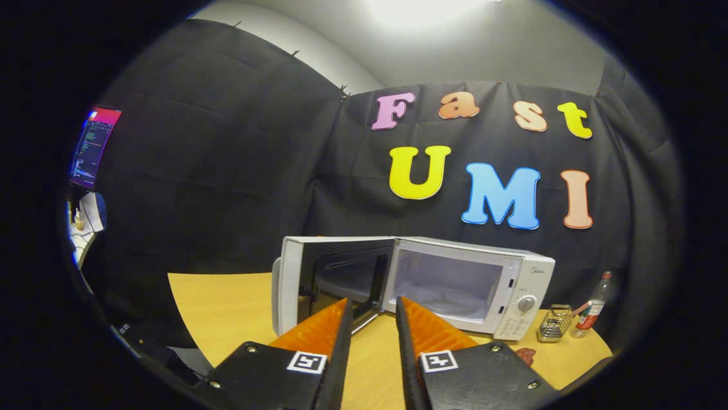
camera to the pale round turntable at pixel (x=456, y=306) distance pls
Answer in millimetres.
480
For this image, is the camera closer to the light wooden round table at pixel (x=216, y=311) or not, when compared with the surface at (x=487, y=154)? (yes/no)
Yes
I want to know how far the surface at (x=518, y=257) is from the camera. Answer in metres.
0.319
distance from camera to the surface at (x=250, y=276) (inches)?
23.6
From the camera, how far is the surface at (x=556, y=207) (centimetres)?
59.7
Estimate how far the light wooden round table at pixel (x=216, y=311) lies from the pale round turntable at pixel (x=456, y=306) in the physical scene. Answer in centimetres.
60.5
